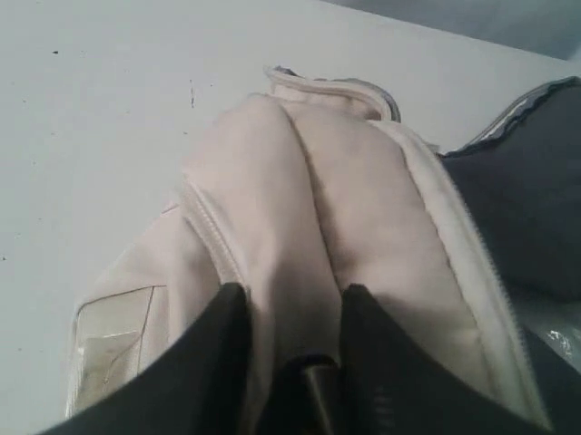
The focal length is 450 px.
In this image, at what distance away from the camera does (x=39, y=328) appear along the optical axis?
245mm

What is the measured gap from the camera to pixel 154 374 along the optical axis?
0.076 meters

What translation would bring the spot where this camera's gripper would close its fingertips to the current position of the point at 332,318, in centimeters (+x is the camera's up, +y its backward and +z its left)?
(-0.2, -0.3, -1.0)

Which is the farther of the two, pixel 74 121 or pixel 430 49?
pixel 430 49

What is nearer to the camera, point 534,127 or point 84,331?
point 84,331

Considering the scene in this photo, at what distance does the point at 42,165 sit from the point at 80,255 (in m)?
0.081

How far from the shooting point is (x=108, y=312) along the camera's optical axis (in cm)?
26.6

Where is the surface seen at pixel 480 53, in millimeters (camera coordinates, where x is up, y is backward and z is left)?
(240, -750, -319)

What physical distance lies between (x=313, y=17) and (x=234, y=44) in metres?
0.174

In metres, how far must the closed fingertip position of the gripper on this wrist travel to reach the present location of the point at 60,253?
0.211

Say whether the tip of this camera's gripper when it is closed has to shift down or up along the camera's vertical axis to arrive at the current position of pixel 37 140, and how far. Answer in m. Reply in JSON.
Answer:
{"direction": "up", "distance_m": 0.073}

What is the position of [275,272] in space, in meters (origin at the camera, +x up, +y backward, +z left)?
(-0.020, -0.118, 0.004)

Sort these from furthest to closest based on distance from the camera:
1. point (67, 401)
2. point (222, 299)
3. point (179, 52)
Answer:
1. point (179, 52)
2. point (67, 401)
3. point (222, 299)

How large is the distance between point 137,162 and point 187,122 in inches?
2.67

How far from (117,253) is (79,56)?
21.8 centimetres

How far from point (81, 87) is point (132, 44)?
9.0 centimetres

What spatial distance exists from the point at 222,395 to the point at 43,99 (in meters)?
0.350

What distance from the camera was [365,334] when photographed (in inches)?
3.53

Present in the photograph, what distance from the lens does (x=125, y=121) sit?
1.218 ft

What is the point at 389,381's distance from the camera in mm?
74

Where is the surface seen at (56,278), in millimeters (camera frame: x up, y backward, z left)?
(-48, -265, 137)

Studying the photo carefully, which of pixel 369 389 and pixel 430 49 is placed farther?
pixel 430 49

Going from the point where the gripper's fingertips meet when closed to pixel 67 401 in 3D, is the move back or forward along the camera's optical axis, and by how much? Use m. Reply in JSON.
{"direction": "forward", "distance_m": 0.108}

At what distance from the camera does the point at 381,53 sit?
0.624m

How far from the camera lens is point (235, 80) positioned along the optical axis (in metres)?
0.464

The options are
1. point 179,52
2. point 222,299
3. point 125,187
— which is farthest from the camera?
point 179,52

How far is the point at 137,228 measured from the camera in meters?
0.307
